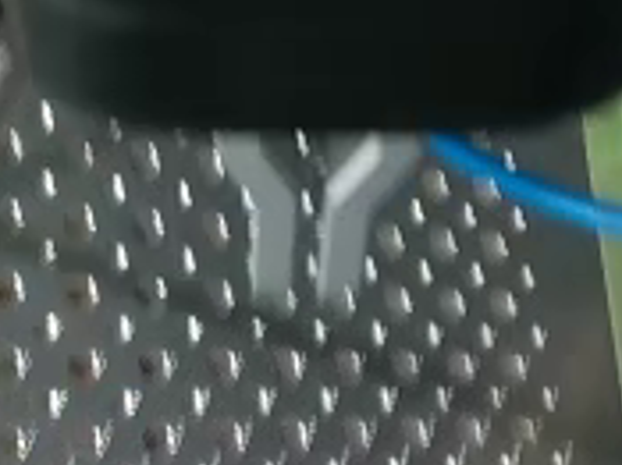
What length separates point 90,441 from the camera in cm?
27.4

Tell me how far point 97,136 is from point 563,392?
169mm

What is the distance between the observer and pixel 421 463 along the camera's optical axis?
1.048ft

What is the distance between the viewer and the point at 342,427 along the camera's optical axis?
0.310 m

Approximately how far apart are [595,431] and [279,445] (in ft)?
0.371

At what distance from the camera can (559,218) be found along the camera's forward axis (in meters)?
0.374

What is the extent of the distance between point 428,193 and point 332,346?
0.214ft

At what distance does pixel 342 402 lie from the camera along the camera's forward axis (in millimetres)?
313

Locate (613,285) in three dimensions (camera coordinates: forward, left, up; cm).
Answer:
(37.6, -10.2, -1.8)

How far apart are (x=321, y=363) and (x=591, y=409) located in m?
0.098

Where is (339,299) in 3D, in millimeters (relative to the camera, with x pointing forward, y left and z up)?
(321, -8, -20)

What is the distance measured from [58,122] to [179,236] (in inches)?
1.82

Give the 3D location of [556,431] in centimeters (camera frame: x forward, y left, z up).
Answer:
(34.6, -7.6, -6.2)

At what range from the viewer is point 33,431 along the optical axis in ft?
0.878

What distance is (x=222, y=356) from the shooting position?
0.300m

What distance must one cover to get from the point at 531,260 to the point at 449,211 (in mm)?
34

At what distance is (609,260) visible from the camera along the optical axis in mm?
379

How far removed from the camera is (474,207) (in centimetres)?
35.8
